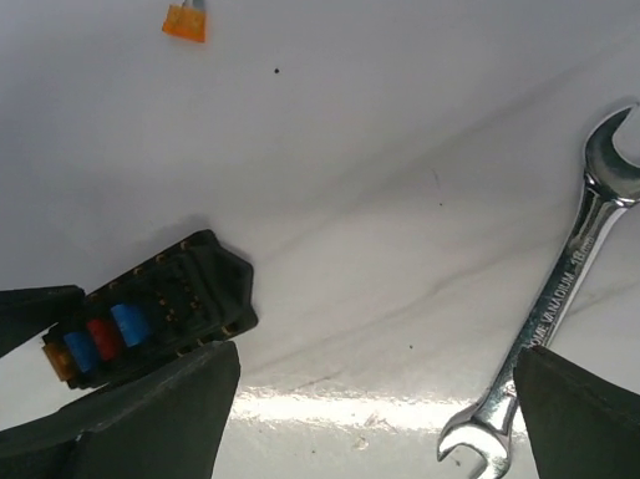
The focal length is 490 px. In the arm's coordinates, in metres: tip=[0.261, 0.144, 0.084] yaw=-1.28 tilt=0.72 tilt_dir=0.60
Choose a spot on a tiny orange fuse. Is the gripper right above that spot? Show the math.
Tiny orange fuse: at (184, 24)
Spot straight below the gripper: (416, 304)
Gap right in the picture ~ -0.104 m
Gap up in the picture ~ 0.123 m
Picture right, in the arm's axes = (cos(yaw), sin(yaw)) = (cos(-1.28), sin(-1.28)) = (0.287, -0.958)
Picture up, in the arm's axes = (-sin(yaw), cos(yaw)) = (0.958, 0.287)
Move = gap right * picture right + gap up * picture up = -0.104 * (0.287, -0.958) + 0.123 * (0.958, 0.287) = (0.088, 0.135) m
Goal = tip + move = (0.261, 0.144) + (0.088, 0.135) = (0.349, 0.279) m
Length of the move = sqrt(0.088**2 + 0.135**2) = 0.161 m
Lined up (within 0.02 m)? 0.161 >= 0.02, so no
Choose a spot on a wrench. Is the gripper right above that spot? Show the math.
Wrench: at (615, 183)
Spot straight below the gripper: (416, 304)
Gap right in the picture ~ 0.077 m
Gap up in the picture ~ 0.052 m
Picture right, in the arm's axes = (cos(yaw), sin(yaw)) = (cos(-1.28), sin(-1.28)) = (0.287, -0.958)
Picture up, in the arm's axes = (-sin(yaw), cos(yaw)) = (0.958, 0.287)
Move = gap right * picture right + gap up * picture up = 0.077 * (0.287, -0.958) + 0.052 * (0.958, 0.287) = (0.072, -0.059) m
Goal = tip + move = (0.261, 0.144) + (0.072, -0.059) = (0.333, 0.085) m
Length of the move = sqrt(0.072**2 + (-0.059)**2) = 0.093 m
Lined up (within 0.02 m)? 0.093 >= 0.02, so no
